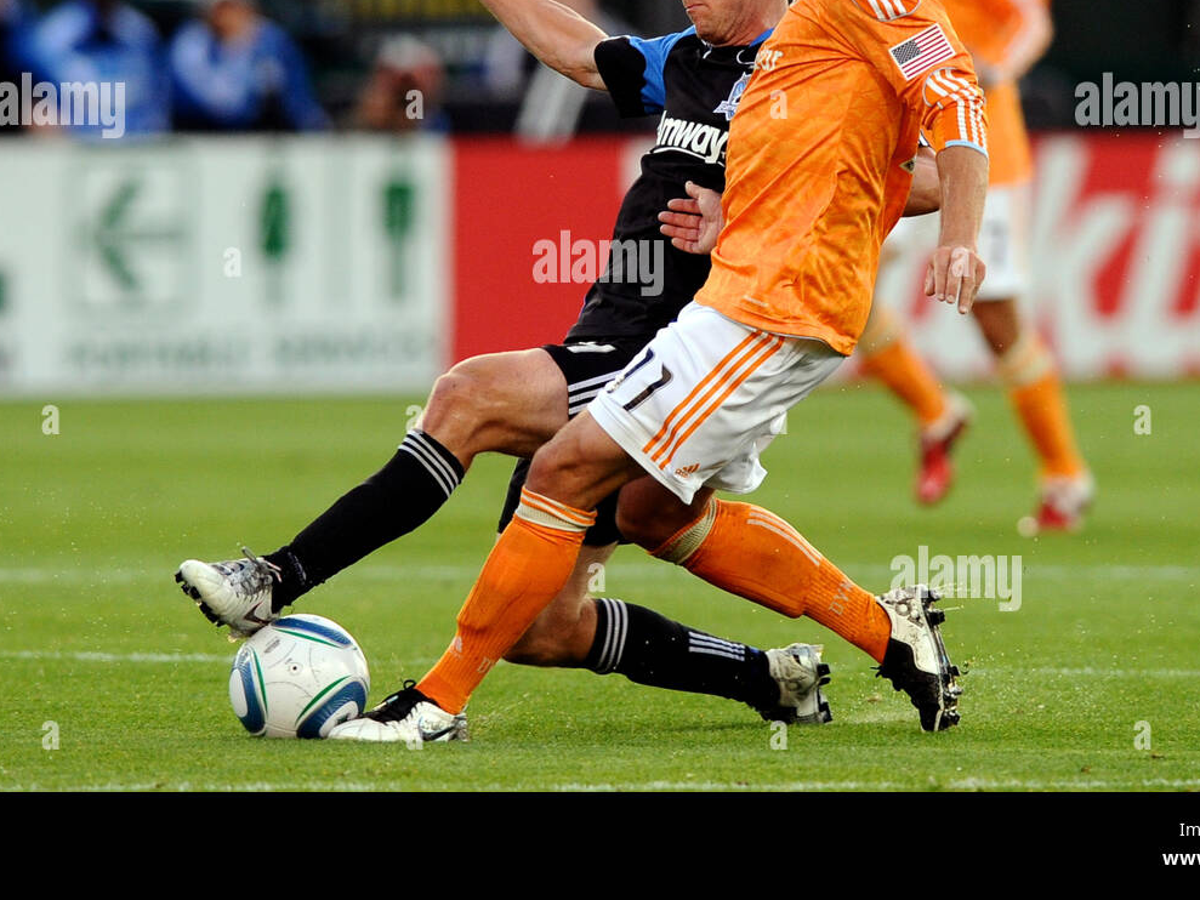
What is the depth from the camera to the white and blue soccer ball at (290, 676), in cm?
581.2
